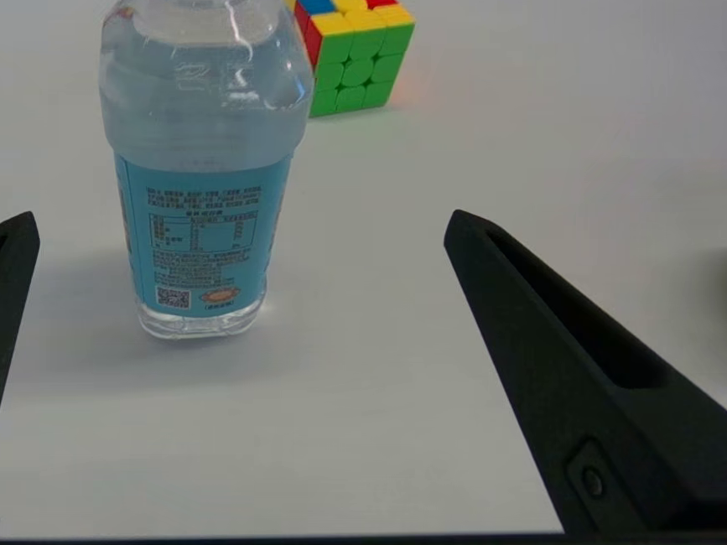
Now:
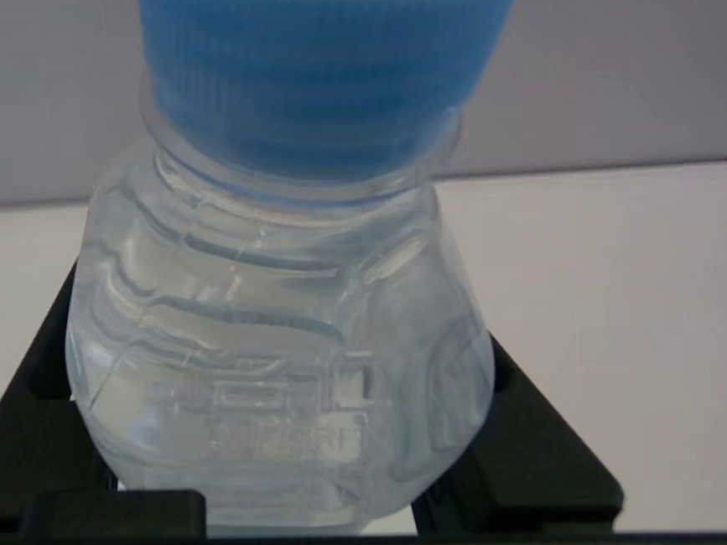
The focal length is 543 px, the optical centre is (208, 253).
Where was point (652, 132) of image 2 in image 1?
out of view
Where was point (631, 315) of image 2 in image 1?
[557, 30]
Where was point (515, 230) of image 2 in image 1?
out of view
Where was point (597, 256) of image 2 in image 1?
out of view
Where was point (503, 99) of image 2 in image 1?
out of view
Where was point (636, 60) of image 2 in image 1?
out of view
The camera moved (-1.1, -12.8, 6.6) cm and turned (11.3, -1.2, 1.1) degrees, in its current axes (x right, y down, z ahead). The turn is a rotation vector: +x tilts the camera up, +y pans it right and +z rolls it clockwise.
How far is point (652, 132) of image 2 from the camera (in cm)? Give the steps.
Match in image 1: out of view, so can't triangulate
Depth ≈ 43.6 cm
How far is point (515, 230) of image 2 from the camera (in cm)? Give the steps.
Match in image 1: out of view, so can't triangulate
Depth ≈ 40.1 cm
